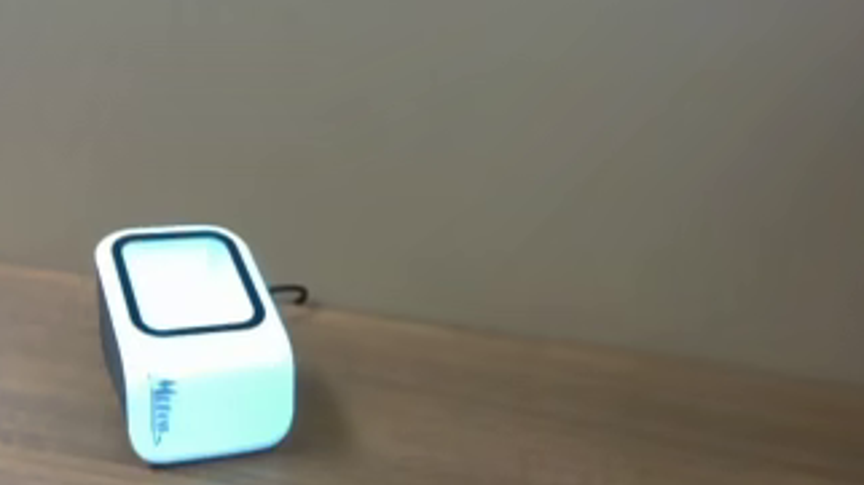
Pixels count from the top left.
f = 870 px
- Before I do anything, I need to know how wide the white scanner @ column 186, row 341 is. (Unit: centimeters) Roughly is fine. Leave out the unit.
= 9
